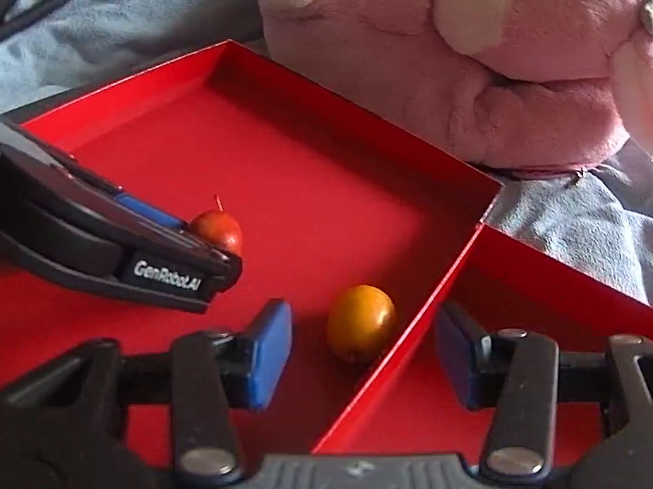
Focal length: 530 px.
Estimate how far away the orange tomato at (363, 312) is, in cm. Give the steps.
Physical span ≈ 3.6 cm
Endpoints: (349, 361), (372, 286)
Span in the image = √((372 - 349)² + (361 - 286)²) = 78 px
Distance = focal length · physical span / span in the image = 530 · 3.6 / 78 = 24.5 cm
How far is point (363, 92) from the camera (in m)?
0.429
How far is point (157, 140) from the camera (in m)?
0.333
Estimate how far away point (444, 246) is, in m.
0.312
